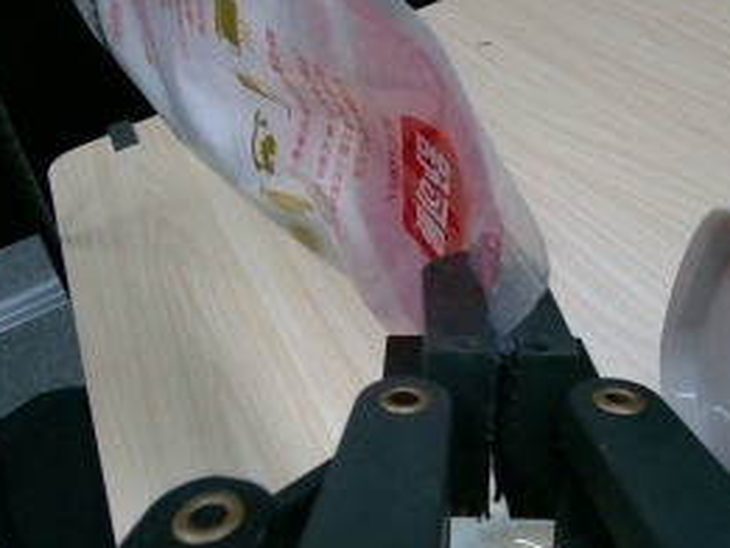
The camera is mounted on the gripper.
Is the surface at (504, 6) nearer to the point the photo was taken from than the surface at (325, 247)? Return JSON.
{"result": false}

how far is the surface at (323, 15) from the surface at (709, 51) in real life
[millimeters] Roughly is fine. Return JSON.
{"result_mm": 447}

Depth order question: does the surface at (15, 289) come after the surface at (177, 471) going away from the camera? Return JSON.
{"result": true}

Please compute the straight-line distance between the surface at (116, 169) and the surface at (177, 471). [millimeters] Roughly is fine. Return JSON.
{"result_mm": 293}

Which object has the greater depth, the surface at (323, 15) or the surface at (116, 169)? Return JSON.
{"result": "surface at (116, 169)"}

